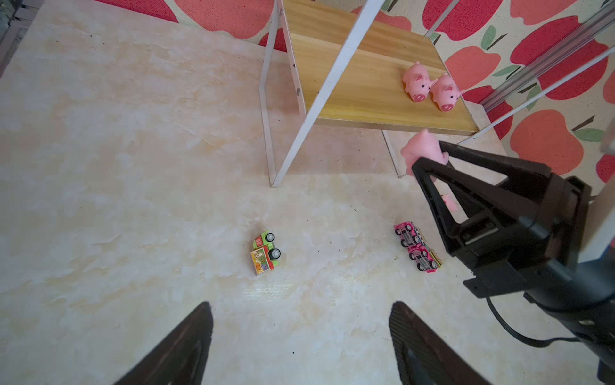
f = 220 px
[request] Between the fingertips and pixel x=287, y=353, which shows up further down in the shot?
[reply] pixel x=287, y=353
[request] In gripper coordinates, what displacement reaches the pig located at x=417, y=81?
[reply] 15.2cm to the right, 7.8cm up and 25.3cm forward
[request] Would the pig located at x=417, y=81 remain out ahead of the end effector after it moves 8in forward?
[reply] yep
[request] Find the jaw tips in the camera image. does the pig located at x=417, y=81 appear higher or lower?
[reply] higher
